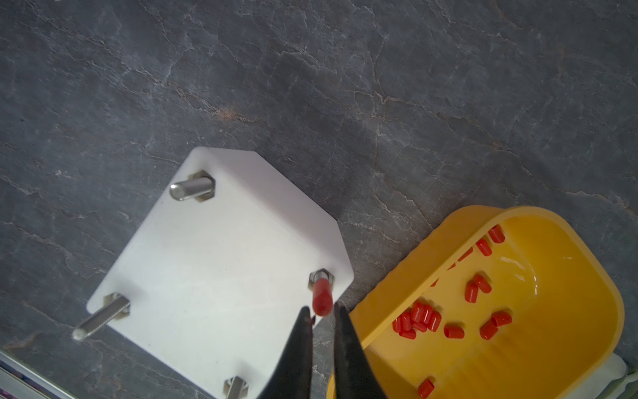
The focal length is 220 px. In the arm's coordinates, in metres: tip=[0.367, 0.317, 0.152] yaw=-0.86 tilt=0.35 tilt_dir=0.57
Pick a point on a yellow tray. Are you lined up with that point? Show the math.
Yellow tray: at (552, 345)
Where the gripper would land: (319, 286)
Error right in the image ≈ 0.234 m
Error up in the image ≈ -0.102 m
Image right, in the arm's axes = (cos(yaw), sin(yaw)) = (cos(-0.86), sin(-0.86)) = (0.652, -0.758)
Image up, in the arm's axes = (-sin(yaw), cos(yaw)) = (0.758, 0.652)
Move = error right × image right + error up × image up = 0.234 × (0.652, -0.758) + (-0.102) × (0.758, 0.652) = (0.075, -0.244) m
New position = tip + move = (0.367, 0.317) + (0.075, -0.244) = (0.442, 0.073) m
Length of the move = √(0.075² + (-0.244)²) = 0.255 m
Lined up (within 0.02 m)? 0.255 ≥ 0.02, so no
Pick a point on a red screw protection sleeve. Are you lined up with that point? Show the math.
Red screw protection sleeve: at (321, 299)
Where the gripper would land: (319, 286)
Error right in the image ≈ 0.000 m
Error up in the image ≈ 0.008 m (as if seen from straight overhead; perspective puts the point's pixel below the landing spot)
Image right, in the arm's axes = (cos(yaw), sin(yaw)) = (cos(-0.86), sin(-0.86)) = (0.652, -0.758)
Image up, in the arm's axes = (-sin(yaw), cos(yaw)) = (0.758, 0.652)
Move = error right × image right + error up × image up = 0.000 × (0.652, -0.758) + 0.008 × (0.758, 0.652) = (0.006, 0.005) m
New position = tip + move = (0.367, 0.317) + (0.006, 0.005) = (0.373, 0.322) m
Length of the move = √(0.006² + 0.005²) = 0.008 m
Lined up (within 0.02 m)? 0.008 < 0.02, so yes
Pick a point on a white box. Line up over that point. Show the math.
White box: at (214, 269)
Where the gripper would land: (319, 286)
Error right in the image ≈ -0.057 m
Error up in the image ≈ 0.009 m
Image right, in the arm's axes = (cos(yaw), sin(yaw)) = (cos(-0.86), sin(-0.86)) = (0.652, -0.758)
Image up, in the arm's axes = (-sin(yaw), cos(yaw)) = (0.758, 0.652)
Move = error right × image right + error up × image up = -0.057 × (0.652, -0.758) + 0.009 × (0.758, 0.652) = (-0.030, 0.049) m
New position = tip + move = (0.367, 0.317) + (-0.030, 0.049) = (0.337, 0.366) m
Length of the move = √((-0.030)² + 0.049²) = 0.057 m
Lined up to begin with (within 0.02 m)? 0.057 ≥ 0.02, so no
